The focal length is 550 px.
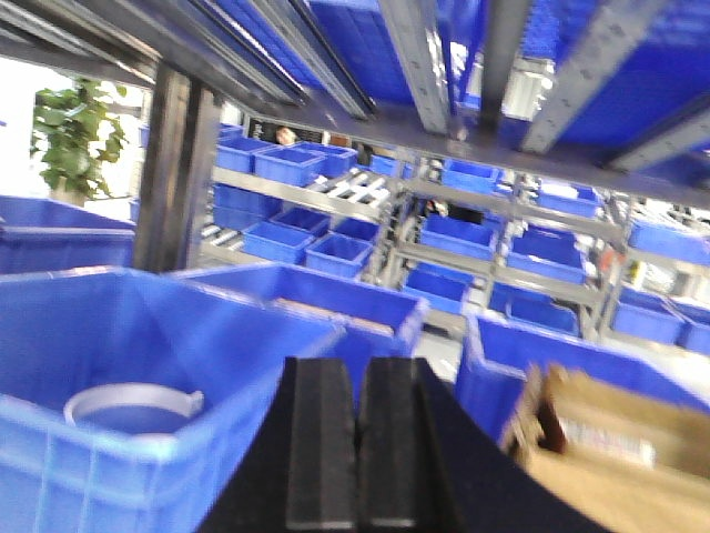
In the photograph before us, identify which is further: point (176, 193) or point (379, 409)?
point (176, 193)

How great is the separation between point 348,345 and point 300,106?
20.39 inches

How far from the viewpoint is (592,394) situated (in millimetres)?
551

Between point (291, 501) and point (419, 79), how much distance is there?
0.65 meters

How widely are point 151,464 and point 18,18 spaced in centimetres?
84.7

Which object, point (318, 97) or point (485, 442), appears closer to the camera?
point (485, 442)

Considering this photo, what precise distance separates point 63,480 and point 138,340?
1.368 feet

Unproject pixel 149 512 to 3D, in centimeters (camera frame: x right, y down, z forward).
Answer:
(-10.9, 14.1, 29.8)

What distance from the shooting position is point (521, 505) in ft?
0.23

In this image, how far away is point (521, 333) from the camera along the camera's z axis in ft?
3.35

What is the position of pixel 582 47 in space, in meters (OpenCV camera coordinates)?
(0.197, -0.172, 0.488)

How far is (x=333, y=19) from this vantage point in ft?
2.17

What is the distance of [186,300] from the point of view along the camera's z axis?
0.69 metres

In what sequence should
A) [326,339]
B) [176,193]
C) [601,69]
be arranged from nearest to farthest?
[601,69], [326,339], [176,193]

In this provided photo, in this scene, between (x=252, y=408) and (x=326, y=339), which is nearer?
(x=252, y=408)

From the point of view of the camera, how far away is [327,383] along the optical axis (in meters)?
0.10

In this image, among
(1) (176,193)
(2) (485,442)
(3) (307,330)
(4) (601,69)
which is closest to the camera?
(2) (485,442)

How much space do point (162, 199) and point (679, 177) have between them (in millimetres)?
859

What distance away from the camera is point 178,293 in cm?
69.6

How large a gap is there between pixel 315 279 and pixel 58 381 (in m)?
0.54

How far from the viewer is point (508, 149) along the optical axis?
0.95 metres

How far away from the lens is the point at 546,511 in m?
0.07

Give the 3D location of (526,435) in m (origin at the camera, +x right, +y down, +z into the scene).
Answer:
(0.116, 0.129, 0.380)
